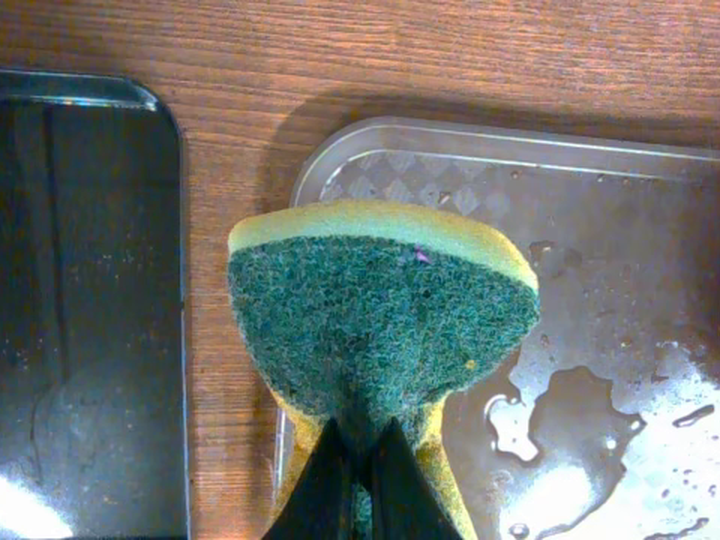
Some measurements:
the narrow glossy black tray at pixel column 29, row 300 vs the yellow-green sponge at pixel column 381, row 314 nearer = The yellow-green sponge.
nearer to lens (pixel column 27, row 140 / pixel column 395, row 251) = Pixel column 395, row 251.
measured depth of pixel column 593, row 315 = 27.2 cm.
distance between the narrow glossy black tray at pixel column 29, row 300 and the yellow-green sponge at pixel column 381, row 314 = 23.2 cm.
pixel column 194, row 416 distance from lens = 26.5 cm.
